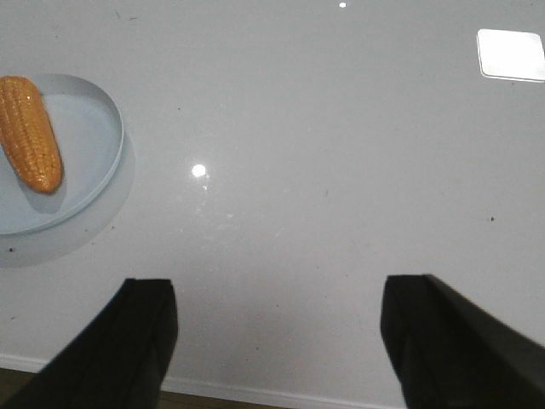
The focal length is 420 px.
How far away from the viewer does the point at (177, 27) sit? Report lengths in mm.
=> 516 mm
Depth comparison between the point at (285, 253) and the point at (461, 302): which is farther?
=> The point at (285, 253)
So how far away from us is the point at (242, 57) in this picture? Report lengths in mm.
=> 492 mm
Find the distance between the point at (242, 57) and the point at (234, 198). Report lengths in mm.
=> 188 mm
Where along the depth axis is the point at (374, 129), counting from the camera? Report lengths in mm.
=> 440 mm
